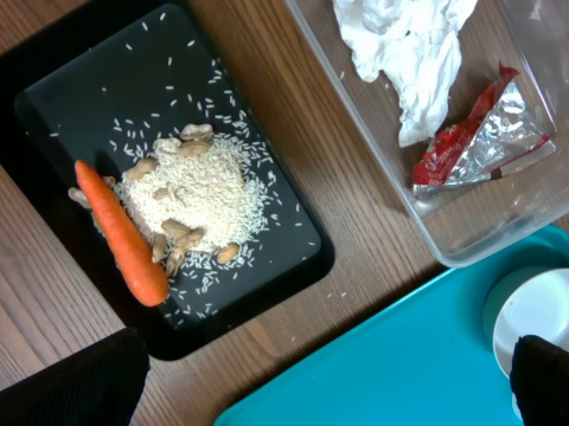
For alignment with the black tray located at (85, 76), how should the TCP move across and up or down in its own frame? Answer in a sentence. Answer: To face the black tray located at (85, 76) head-on, the hand should translate 20.2cm to the left and 3.6cm up.
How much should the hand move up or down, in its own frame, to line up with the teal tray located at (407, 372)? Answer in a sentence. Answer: In the gripper frame, the vertical correction needed to align with the teal tray located at (407, 372) is 24.4cm down.
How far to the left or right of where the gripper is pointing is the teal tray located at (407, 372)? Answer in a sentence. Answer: Compared with the fingertips, the teal tray located at (407, 372) sits off to the side by 7.7cm to the right.
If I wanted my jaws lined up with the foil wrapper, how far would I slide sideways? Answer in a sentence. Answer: Taken left-right from the claw, the foil wrapper is located 12.7cm to the right.
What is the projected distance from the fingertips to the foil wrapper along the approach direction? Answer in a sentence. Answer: For the fingertips to be even with the foil wrapper, the arm must advance 23.4cm.
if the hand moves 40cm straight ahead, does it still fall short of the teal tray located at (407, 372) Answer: No.
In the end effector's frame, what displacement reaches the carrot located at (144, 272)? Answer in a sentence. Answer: Using the gripper's own axes, the move from the fingertips to the carrot located at (144, 272) is 15.8cm to the left, 11.5cm down and 19.8cm forward.
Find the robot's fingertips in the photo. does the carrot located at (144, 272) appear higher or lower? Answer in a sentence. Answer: The carrot located at (144, 272) is higher in the photo.
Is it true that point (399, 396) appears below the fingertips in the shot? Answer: Yes.
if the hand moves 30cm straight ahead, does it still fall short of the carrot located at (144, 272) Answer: No.
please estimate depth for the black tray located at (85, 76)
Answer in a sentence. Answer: Relative to the camera, the black tray located at (85, 76) sits at a depth of 31.5cm.
